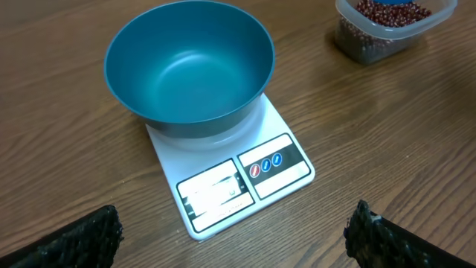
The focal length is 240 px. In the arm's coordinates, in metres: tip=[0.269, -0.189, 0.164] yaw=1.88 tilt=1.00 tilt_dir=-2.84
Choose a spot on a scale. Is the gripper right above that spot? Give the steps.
Scale: pixel (233, 170)
Spot straight below the gripper: (234, 255)
Error right in the picture: about -0.002 m
Error up in the picture: about 0.083 m
Picture right, in the arm's axes = (cos(yaw), sin(yaw)) = (cos(1.88), sin(1.88)) = (-0.304, 0.953)
Picture up, in the arm's axes = (-sin(yaw), cos(yaw)) = (-0.953, -0.304)
Move = error right * picture right + error up * picture up = -0.002 * (-0.304, 0.953) + 0.083 * (-0.953, -0.304) = (-0.078, -0.027) m
New position = tip + move = (0.269, -0.189) + (-0.078, -0.027) = (0.191, -0.216) m
Length of the move = sqrt((-0.078)^2 + (-0.027)^2) = 0.083 m
Lined up (within 0.02 m)? 0.083 >= 0.02, so no
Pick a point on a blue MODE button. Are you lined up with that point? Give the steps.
Blue MODE button: pixel (277, 161)
Spot straight below the gripper: (234, 255)
Error right in the picture: about 0.046 m
Error up in the picture: about 0.095 m
Picture right, in the arm's axes = (cos(yaw), sin(yaw)) = (cos(1.88), sin(1.88)) = (-0.304, 0.953)
Picture up, in the arm's axes = (-sin(yaw), cos(yaw)) = (-0.953, -0.304)
Move = error right * picture right + error up * picture up = 0.046 * (-0.304, 0.953) + 0.095 * (-0.953, -0.304) = (-0.105, 0.015) m
New position = tip + move = (0.269, -0.189) + (-0.105, 0.015) = (0.164, -0.174) m
Length of the move = sqrt((-0.105)^2 + 0.015^2) = 0.106 m
Lined up (within 0.02 m)? 0.106 >= 0.02, so no
